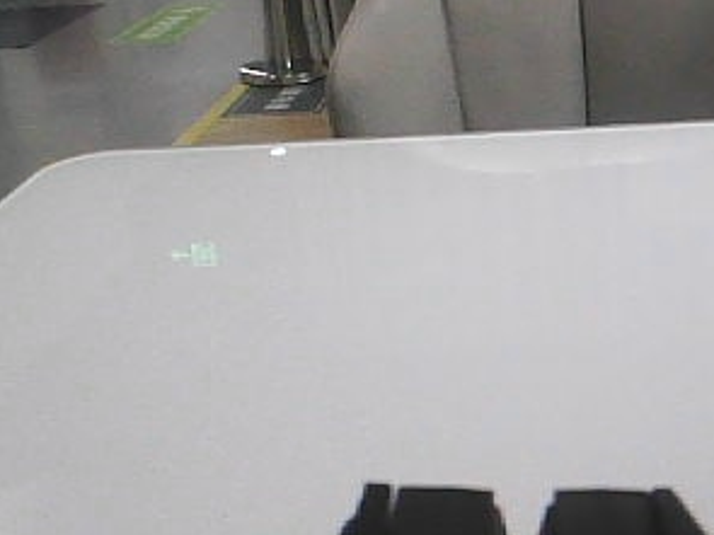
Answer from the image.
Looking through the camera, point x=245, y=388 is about 56.0 cm away.
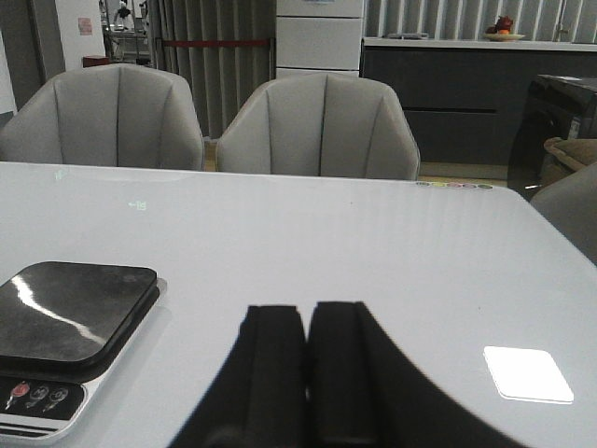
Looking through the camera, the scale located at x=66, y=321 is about 38.6 cm away.
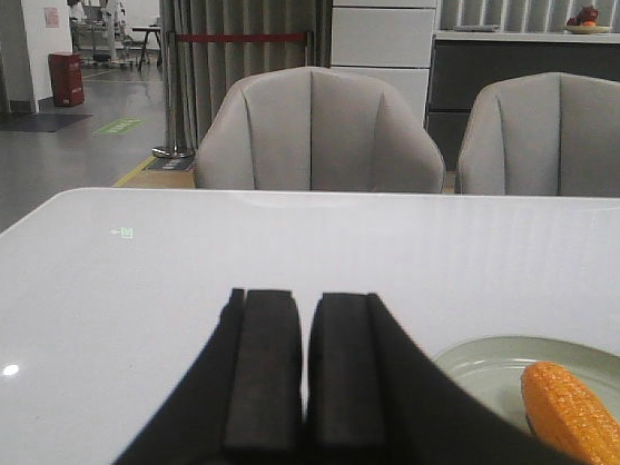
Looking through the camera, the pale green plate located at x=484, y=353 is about 43.2 cm away.
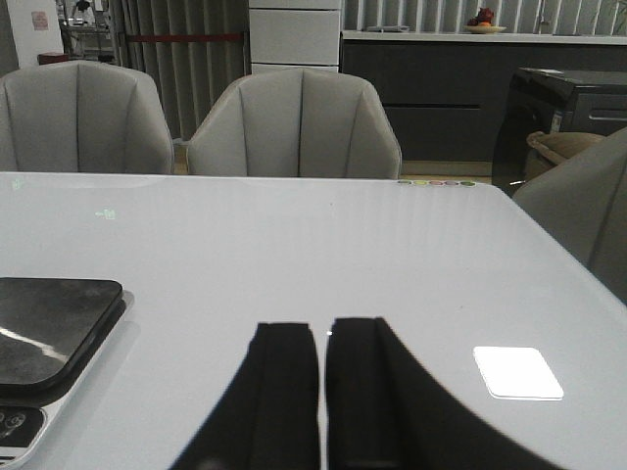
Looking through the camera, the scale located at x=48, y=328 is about 38.7 cm away.
